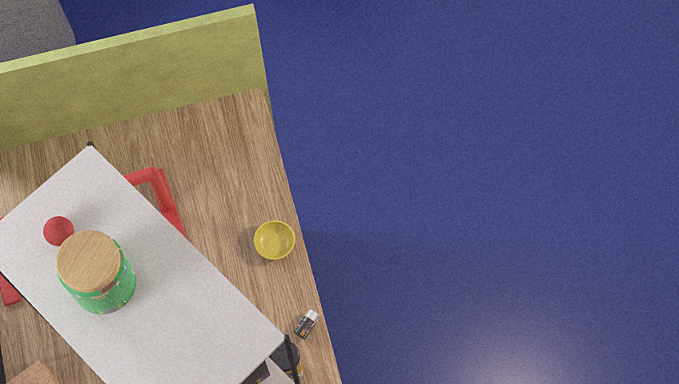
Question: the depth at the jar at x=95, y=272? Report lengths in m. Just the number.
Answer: 1.37

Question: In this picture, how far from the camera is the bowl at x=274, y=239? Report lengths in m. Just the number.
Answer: 2.13

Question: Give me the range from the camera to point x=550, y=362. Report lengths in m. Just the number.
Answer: 2.93

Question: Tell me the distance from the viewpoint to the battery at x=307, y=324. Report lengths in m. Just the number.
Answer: 2.05

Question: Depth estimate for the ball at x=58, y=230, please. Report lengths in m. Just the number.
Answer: 1.46

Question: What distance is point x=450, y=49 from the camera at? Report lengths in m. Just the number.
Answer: 3.28

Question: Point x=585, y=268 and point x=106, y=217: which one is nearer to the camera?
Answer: point x=106, y=217

